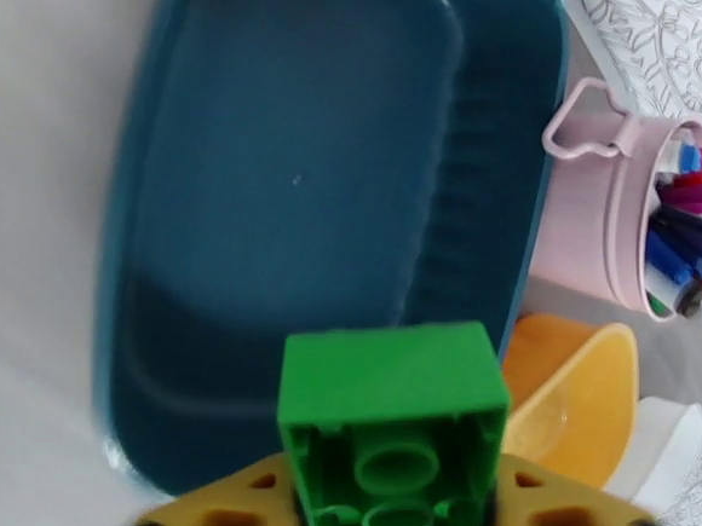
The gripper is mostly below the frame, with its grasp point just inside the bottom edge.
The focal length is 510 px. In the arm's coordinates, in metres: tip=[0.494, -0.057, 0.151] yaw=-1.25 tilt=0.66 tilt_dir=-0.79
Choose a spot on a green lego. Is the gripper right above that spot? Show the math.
Green lego: pixel (396, 433)
Spot straight below the gripper: (393, 488)
Offset right in the picture ≈ -0.011 m
Offset up in the picture ≈ 0.026 m
Picture right, in the arm's axes = (cos(yaw), sin(yaw)) = (cos(-1.25), sin(-1.25)) = (0.315, -0.949)
Picture up, in the arm's axes = (-sin(yaw), cos(yaw)) = (0.949, 0.315)
Move = offset right · picture right + offset up · picture up = -0.011 · (0.315, -0.949) + 0.026 · (0.949, 0.315) = (0.021, 0.019) m
Goal = tip + move = (0.494, -0.057) + (0.021, 0.019) = (0.515, -0.038) m
Length of the move = √(0.021² + 0.019²) = 0.028 m
Lined up (within 0.02 m)? 0.028 ≥ 0.02, so no
